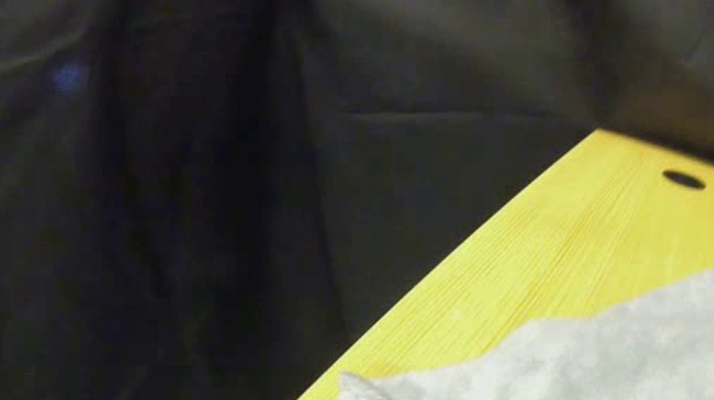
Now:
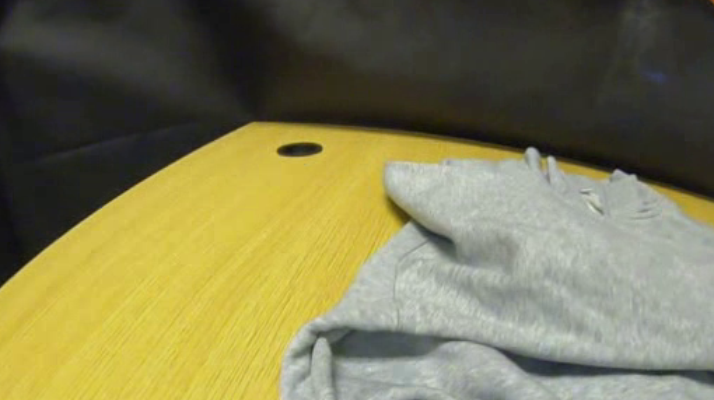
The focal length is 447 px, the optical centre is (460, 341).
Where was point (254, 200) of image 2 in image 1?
[703, 238]
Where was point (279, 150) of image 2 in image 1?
[663, 175]
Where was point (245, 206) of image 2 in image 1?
[702, 244]
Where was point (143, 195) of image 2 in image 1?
[564, 196]
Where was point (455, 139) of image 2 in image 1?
out of view
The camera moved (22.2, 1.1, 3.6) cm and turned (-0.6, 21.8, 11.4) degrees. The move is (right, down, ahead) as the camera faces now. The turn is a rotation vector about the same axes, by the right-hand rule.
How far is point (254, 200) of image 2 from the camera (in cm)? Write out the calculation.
Same point in image 1: (703, 238)
Lens distortion: too large to triangulate
Depth by eye ≈ 33.8 cm
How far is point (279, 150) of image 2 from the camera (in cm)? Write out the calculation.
Same point in image 1: (663, 175)
Lens distortion: too large to triangulate
Depth by eye ≈ 43.7 cm
